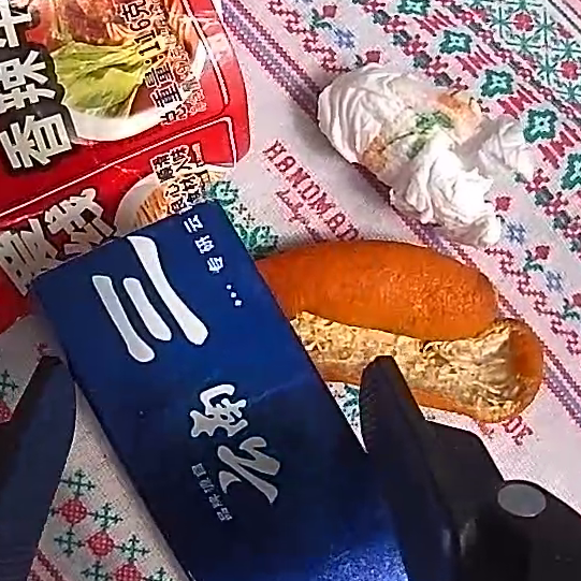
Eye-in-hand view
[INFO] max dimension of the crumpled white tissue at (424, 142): 5 cm
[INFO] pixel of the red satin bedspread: no red satin bedspread in this image
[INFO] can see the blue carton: yes
